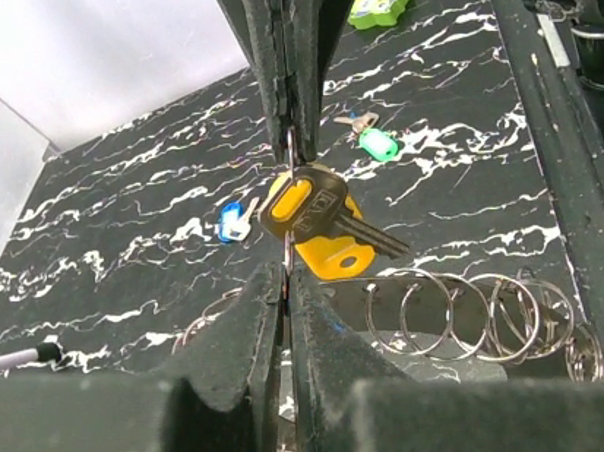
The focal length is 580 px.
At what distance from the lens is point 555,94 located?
1.555 ft

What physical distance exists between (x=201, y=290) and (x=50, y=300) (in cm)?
23.6

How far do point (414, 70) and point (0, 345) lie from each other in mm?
558

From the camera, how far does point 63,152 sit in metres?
0.897

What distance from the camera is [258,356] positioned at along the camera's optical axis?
8.8 cm

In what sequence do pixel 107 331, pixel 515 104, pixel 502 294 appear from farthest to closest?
1. pixel 107 331
2. pixel 515 104
3. pixel 502 294

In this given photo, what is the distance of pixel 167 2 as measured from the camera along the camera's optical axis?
71.8 centimetres

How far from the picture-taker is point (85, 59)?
79.7 cm

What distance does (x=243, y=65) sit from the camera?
2.534ft

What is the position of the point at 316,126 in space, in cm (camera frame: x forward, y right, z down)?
(15.2, 0.4, -2.6)

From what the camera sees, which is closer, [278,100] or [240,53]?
[278,100]

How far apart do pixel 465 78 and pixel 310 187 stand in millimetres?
422

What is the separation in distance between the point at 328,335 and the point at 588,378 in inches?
11.50

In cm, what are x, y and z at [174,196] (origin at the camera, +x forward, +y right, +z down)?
(65.9, -14.7, -3.4)

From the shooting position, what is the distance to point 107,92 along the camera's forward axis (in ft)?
2.770

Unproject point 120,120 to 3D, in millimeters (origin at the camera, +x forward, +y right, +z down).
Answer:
(875, -280, -163)

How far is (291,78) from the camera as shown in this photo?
0.479 feet

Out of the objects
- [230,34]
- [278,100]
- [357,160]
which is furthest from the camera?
[230,34]

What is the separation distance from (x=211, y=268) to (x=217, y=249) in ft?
0.071

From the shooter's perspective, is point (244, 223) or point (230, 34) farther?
point (230, 34)

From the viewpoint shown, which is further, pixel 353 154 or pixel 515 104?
pixel 353 154

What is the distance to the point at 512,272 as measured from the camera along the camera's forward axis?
1.291 feet

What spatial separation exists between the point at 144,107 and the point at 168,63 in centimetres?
8.8
